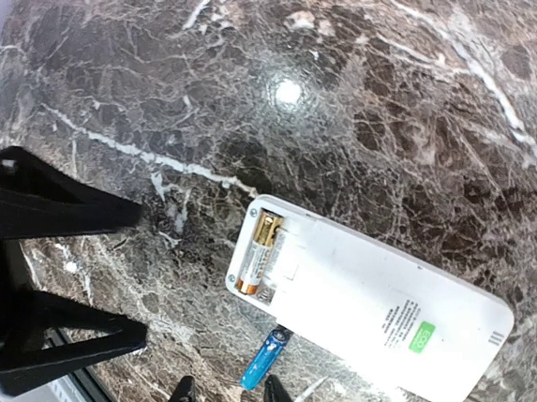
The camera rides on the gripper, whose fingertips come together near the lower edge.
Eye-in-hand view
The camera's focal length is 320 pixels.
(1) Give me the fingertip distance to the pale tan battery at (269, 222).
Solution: ~8.1cm
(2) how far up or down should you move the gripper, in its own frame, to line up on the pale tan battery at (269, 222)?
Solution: 2.3cm up
